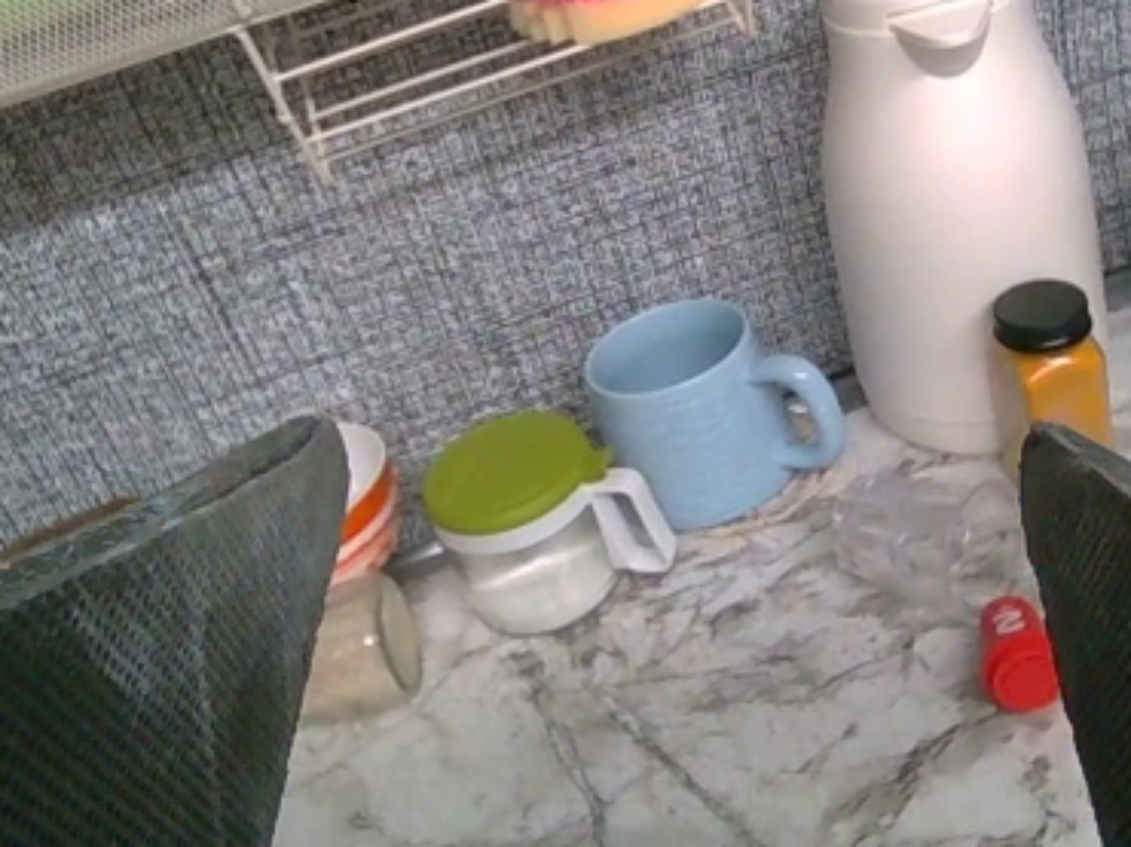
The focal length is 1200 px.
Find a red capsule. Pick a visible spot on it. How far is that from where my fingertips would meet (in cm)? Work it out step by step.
Where the fingertips would meet: pixel (639, 445), depth: about 15.0 cm
Red capsule: pixel (1016, 652), depth: about 47.2 cm
Ahead = object depth - fingertip depth = 47.2 - 15.0 = 32.2 cm
Right of the fingertips: about 13.5 cm
Down from the fingertips: about 12.1 cm
Distance = sqrt(ahead^2 + right^2 + down^2) = sqrt(32.2^2 + 13.5^2 + 12.1^2) = 37.0 cm
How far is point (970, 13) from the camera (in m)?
0.512
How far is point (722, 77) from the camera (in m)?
0.662
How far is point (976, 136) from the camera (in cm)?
53.9
